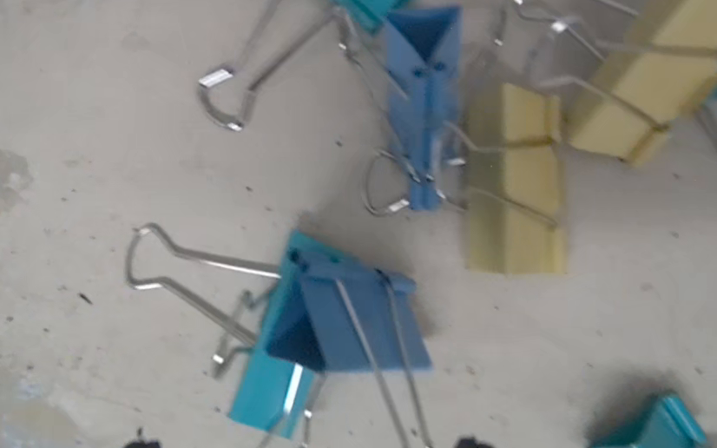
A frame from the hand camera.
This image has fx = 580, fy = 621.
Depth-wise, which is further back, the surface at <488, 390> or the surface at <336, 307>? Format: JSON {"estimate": "surface at <488, 390>"}
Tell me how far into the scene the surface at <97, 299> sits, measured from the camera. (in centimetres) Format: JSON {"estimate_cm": 19.5}
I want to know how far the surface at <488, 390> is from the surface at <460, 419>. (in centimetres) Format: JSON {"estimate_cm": 1.2}
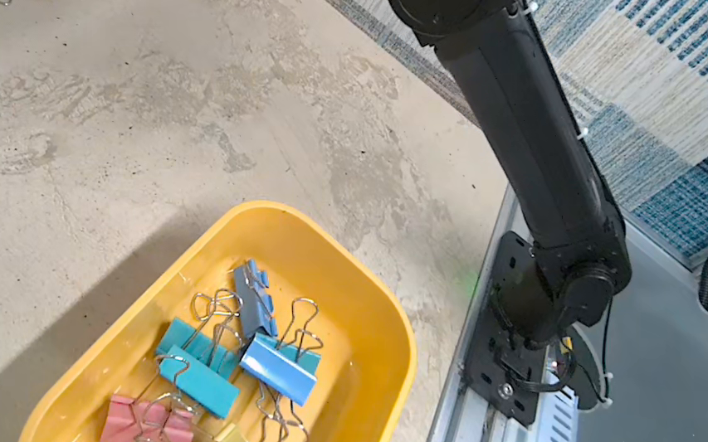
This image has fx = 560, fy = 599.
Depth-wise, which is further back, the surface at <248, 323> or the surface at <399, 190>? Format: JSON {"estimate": "surface at <399, 190>"}
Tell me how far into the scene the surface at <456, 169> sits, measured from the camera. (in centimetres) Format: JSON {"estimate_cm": 65.3}
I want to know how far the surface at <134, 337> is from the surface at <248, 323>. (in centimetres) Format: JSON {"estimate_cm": 8.9}
